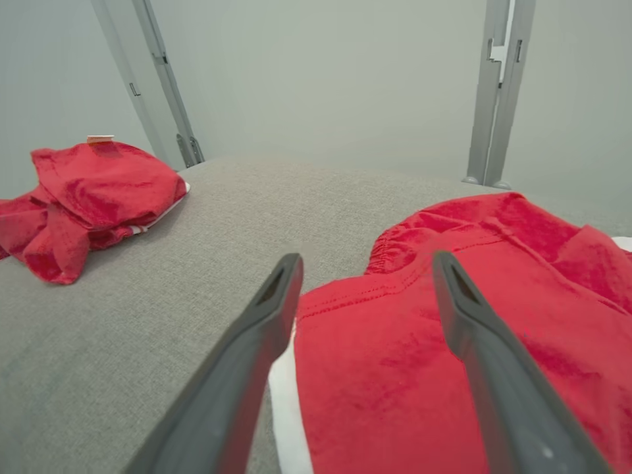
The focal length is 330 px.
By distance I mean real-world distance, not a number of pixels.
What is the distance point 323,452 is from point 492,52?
0.658m

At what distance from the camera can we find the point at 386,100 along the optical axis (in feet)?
2.328

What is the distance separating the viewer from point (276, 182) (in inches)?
17.94

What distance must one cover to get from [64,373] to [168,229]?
0.563 ft

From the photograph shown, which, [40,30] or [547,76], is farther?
[40,30]

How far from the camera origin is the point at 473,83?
58.4 centimetres

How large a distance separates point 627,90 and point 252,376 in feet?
2.235

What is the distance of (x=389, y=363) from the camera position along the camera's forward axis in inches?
5.69

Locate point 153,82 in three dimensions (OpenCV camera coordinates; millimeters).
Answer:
(-540, -518, 1141)

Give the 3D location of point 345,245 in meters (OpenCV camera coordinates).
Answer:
(0.028, 0.009, 0.304)

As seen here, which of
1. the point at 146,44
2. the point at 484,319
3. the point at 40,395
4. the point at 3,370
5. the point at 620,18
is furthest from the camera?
the point at 146,44

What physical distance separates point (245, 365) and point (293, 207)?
1.042 ft

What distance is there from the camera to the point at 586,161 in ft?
1.738

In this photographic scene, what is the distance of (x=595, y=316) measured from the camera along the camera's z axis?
129 mm

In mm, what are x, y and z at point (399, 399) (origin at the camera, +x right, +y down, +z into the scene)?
(36, 70, 137)

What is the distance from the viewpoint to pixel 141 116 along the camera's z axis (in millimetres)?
893

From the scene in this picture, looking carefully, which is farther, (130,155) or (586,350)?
(130,155)

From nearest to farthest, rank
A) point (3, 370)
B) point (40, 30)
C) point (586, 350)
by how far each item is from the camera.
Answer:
point (586, 350), point (3, 370), point (40, 30)

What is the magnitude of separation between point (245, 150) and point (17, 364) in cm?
90.7

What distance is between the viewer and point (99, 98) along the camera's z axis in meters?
0.806

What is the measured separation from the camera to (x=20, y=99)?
694 millimetres

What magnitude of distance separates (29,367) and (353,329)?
26.2 centimetres

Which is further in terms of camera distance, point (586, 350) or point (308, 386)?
point (308, 386)
